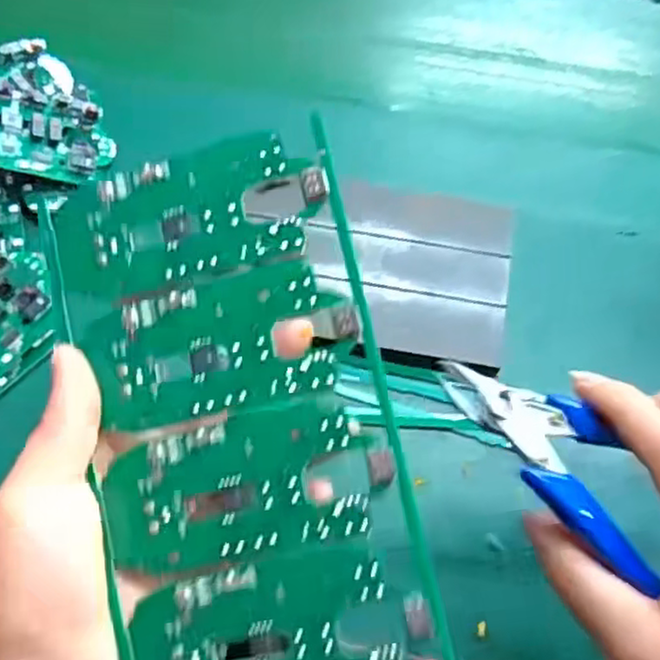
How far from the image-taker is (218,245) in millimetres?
242

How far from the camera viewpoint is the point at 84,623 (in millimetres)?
216

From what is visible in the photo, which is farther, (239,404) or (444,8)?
(444,8)

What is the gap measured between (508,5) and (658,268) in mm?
206

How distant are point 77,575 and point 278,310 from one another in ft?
0.353

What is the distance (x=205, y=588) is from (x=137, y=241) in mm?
122

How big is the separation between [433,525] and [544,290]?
13.6cm

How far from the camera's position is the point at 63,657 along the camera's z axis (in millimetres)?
212

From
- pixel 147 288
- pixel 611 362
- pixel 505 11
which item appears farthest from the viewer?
pixel 505 11

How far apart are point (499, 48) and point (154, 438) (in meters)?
0.353

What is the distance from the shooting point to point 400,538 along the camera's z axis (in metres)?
0.215

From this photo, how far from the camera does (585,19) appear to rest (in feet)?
1.562

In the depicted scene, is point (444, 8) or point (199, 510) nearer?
point (199, 510)

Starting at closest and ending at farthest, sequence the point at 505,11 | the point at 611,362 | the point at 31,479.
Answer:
the point at 31,479 < the point at 611,362 < the point at 505,11

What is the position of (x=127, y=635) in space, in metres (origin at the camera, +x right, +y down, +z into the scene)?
(-0.068, 0.102, 0.224)

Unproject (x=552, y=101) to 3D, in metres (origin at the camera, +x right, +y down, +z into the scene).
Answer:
(0.134, -0.137, 0.433)

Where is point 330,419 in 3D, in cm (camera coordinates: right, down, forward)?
(0.0, 2.9, 22.5)

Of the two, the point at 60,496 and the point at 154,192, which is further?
the point at 154,192

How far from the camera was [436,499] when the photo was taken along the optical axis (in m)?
0.328

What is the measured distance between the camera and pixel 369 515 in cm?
21.8

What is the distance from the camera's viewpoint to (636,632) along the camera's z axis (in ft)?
0.703

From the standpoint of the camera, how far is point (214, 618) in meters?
0.221

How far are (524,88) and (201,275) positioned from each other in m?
0.284
